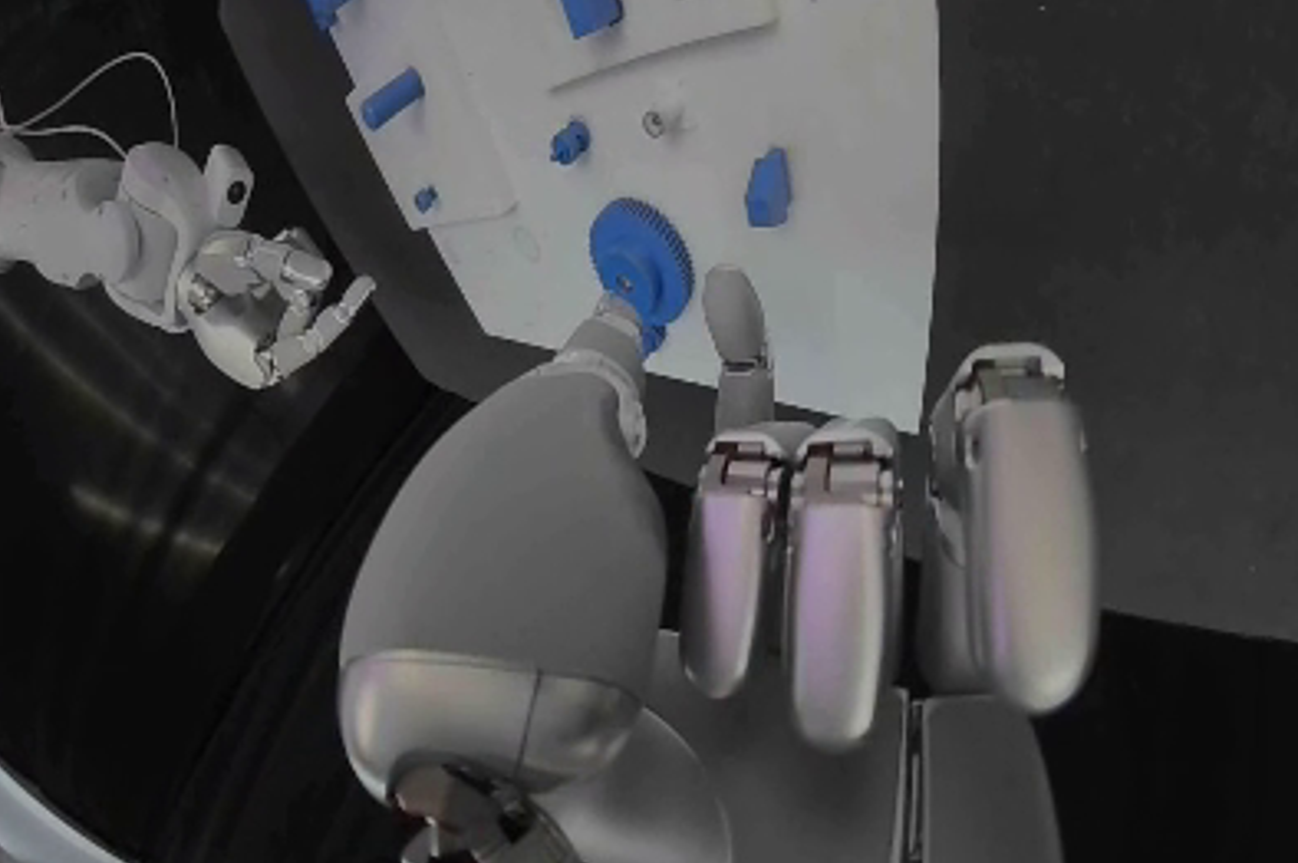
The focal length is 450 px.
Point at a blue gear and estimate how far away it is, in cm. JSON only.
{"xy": [637, 255], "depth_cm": 21.5}
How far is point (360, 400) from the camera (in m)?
1.124
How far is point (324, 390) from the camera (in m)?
1.005
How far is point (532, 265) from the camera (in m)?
0.301
